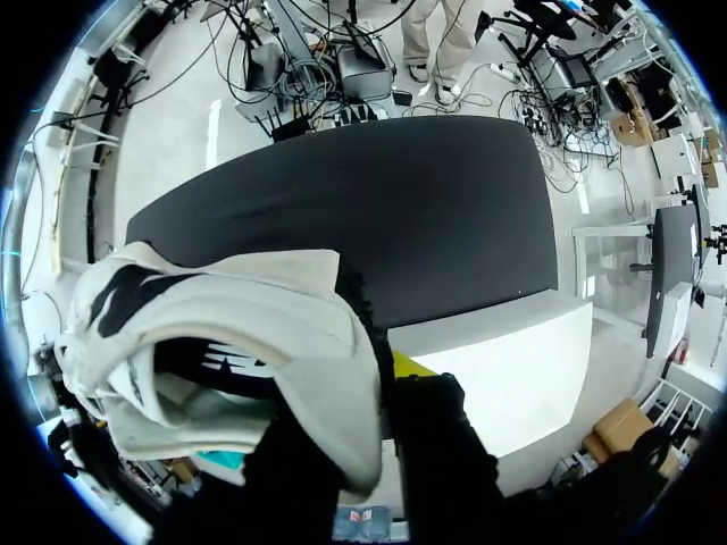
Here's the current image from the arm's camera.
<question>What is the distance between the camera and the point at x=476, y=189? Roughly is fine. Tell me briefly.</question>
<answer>Maybe 41 cm.</answer>
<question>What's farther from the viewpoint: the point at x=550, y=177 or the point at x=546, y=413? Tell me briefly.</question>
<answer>Looks like the point at x=550, y=177.</answer>
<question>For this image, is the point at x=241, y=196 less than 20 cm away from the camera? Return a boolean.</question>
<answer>False</answer>
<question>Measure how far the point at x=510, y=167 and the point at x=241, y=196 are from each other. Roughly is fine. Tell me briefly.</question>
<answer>It's about 57 cm.</answer>
